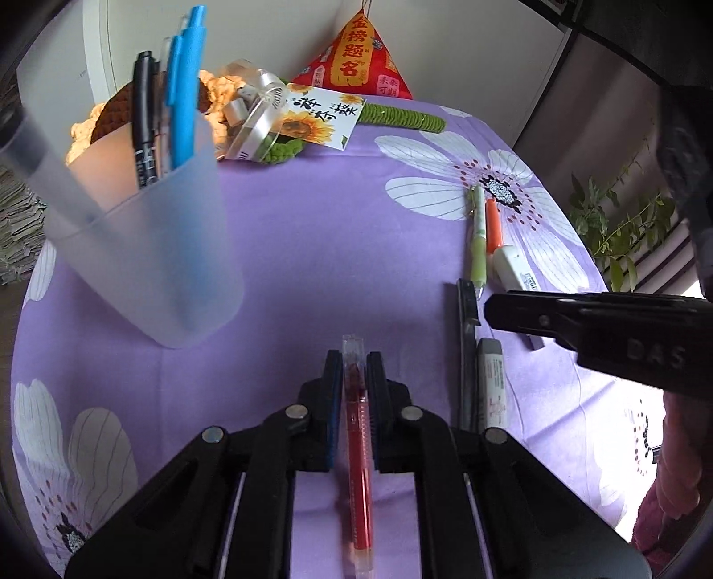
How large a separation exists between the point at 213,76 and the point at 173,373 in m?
0.30

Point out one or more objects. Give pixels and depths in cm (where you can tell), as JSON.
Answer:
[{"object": "frosted pen cup", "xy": [147, 254], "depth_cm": 6.8}, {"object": "red triangular pouch", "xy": [354, 63], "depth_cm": 31.9}, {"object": "red pen", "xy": [359, 439], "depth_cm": 10.9}, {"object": "pink sleeve", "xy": [669, 503]}, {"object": "floral tablecloth", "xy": [334, 232], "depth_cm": 17.9}]

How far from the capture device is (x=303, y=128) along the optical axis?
198 millimetres

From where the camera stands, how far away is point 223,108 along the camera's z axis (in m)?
0.18

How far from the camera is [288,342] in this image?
0.14 m

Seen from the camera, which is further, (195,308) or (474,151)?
(474,151)

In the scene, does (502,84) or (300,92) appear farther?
(502,84)

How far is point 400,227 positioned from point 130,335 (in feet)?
0.64

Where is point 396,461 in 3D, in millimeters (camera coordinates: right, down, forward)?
(11, 50, 68)

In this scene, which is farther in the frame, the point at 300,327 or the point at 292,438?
the point at 300,327

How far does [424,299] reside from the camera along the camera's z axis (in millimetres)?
164

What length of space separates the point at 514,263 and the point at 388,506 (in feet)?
0.56

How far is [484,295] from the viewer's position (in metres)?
0.17

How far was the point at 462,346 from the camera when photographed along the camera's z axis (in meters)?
0.15

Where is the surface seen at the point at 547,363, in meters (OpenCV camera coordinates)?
(0.134, 0.051, 0.155)

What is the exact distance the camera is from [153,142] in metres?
0.08

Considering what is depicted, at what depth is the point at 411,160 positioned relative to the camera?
241 mm

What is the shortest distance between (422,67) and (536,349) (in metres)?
0.61
